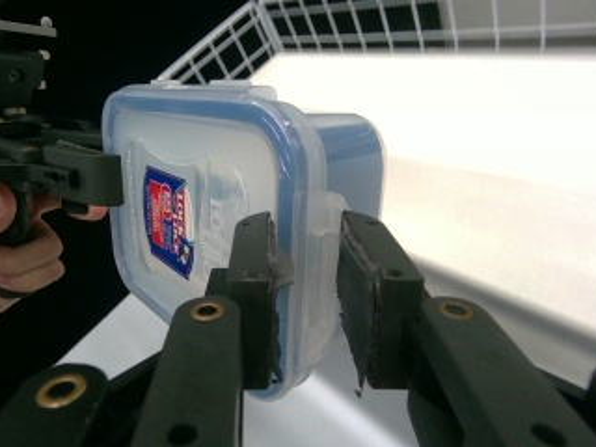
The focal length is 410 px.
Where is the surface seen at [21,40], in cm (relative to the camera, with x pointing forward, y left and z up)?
(21.6, 15.6, 10.4)

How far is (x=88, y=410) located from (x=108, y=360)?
516 millimetres

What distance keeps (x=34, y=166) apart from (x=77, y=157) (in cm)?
2.2

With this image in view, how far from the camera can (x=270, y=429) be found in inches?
14.23

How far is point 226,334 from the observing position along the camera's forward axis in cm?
6.0

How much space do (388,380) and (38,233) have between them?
24.0 cm

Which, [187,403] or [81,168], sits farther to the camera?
[81,168]

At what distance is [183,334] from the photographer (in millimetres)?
60

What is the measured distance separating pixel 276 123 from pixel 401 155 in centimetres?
25.5

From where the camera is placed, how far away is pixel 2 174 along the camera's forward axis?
18.0cm

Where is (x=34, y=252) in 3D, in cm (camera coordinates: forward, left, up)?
(23.3, 16.0, -1.7)

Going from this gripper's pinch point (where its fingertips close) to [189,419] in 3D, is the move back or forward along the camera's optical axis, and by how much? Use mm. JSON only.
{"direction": "back", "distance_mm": 67}

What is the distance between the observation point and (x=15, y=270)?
0.226 m

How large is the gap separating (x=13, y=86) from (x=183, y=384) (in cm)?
23.8

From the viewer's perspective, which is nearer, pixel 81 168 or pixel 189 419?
pixel 189 419

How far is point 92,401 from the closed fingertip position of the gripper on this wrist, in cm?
7.1

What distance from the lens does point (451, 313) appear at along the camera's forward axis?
0.071m

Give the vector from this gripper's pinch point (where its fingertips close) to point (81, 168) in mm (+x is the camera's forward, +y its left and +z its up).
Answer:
(70, 103, 34)

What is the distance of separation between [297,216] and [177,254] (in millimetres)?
91

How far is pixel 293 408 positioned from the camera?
14.41 inches

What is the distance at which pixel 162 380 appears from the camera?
5.1 centimetres

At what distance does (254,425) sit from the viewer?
0.369 meters

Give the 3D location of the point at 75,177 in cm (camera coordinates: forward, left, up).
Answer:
(18.3, 10.5, 2.2)
